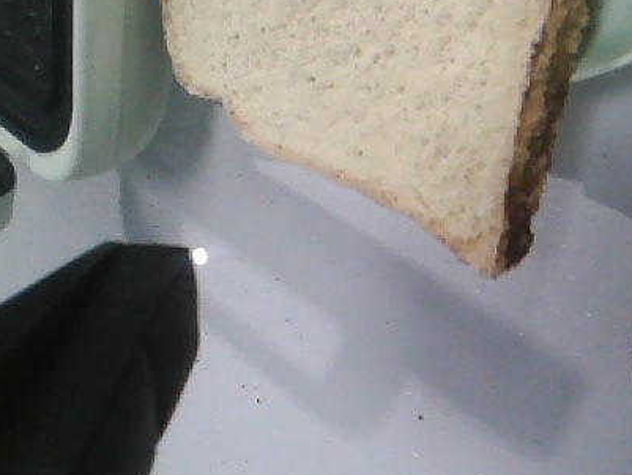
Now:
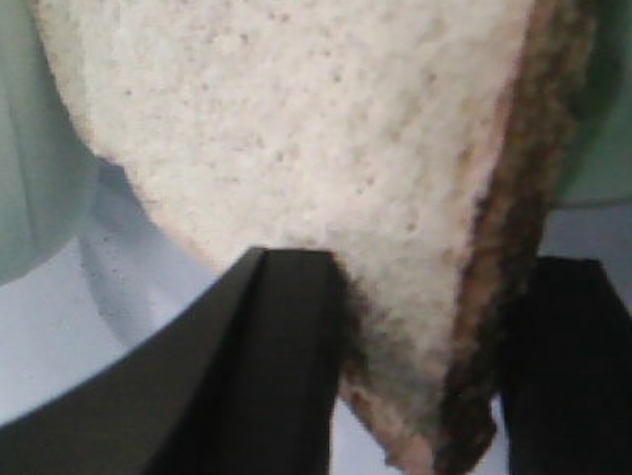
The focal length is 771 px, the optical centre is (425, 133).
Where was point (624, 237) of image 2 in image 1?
[576, 134]
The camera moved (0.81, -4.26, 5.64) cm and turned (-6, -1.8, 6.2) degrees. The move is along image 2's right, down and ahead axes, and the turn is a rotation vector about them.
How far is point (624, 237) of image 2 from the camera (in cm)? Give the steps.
Same point in image 1: (576, 134)
Lens distortion: small
Without the rotation = (576, 134) rotated by (6, 1.8, -6.2) degrees = (597, 35)
Shift in y = 35 - 237 = -202 px
Pixels from centre = 35 - 133 = -98 px
Depth = (focal length × move down - pixels from centre × move ahead) / shift = (771 × (-4.26) - (-98) × 5.64) / (-202) = (-3284.46 - (-552.72)) / (-202) = -2731.74 / (-202) = 13.5 cm
